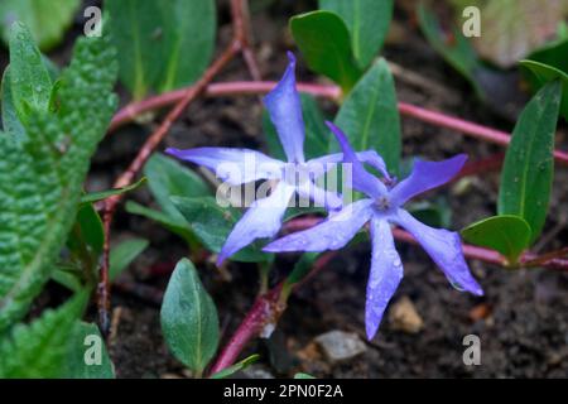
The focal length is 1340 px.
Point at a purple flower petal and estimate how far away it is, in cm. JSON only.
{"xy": [381, 274], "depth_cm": 26.1}
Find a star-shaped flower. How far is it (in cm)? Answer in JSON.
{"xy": [273, 169], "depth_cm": 27.8}
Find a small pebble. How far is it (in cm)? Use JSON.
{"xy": [341, 345], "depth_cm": 31.4}
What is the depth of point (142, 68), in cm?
34.2
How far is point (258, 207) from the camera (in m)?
0.266
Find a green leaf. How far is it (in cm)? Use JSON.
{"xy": [532, 160], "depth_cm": 29.0}
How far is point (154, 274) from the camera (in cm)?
32.2
